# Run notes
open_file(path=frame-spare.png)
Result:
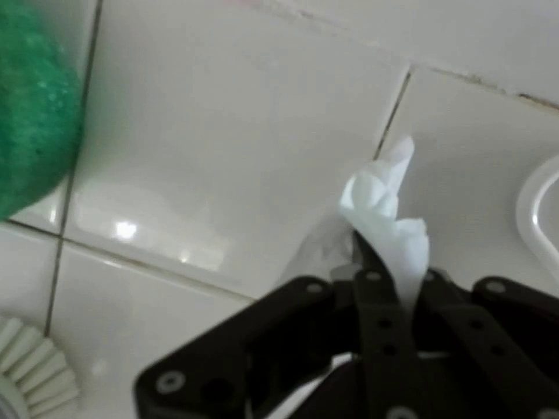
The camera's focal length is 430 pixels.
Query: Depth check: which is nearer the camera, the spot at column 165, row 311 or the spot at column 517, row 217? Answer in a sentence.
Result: The spot at column 517, row 217 is closest.
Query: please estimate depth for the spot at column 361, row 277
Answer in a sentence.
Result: Its depth is about 12.7 cm.
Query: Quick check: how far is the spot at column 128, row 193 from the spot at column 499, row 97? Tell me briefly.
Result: Roughly 14.5 cm in a straight line.
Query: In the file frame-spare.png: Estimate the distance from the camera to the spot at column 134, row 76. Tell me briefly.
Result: Somewhere near 16.0 cm.
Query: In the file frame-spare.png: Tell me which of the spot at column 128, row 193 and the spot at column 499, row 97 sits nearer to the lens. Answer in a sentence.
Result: The nearer one is the spot at column 499, row 97.
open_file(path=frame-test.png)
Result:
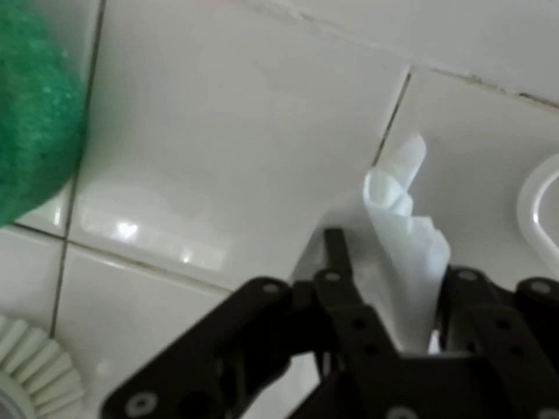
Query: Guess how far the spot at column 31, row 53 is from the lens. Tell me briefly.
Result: 14.0 cm, roughly.
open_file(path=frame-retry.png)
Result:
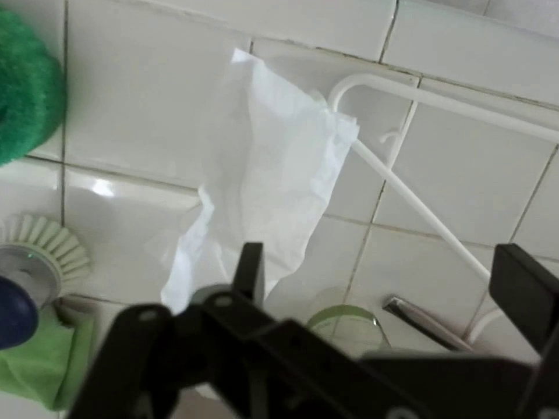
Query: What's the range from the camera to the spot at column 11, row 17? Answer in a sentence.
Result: Its depth is about 24.5 cm.
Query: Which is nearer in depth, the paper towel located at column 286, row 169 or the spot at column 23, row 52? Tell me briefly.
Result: The spot at column 23, row 52, it seems.
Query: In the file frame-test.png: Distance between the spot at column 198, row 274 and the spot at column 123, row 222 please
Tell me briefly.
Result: Close to 3.8 cm.
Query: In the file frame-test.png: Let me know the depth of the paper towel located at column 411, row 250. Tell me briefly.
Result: Depth: 13.7 cm.
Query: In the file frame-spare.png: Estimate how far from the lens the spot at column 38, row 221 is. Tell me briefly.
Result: 18.3 cm, roughly.
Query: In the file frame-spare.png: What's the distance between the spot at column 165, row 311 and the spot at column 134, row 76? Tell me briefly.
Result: Close to 9.9 cm.
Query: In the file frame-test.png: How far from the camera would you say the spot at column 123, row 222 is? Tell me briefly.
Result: Depth: 18.1 cm.
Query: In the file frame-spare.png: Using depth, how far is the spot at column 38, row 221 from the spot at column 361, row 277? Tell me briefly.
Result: About 13.8 cm, straight-line.
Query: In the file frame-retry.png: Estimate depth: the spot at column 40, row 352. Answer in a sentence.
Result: The depth is 32.4 cm.
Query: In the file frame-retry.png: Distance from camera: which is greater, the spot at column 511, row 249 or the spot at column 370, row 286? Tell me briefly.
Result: Farther: the spot at column 370, row 286
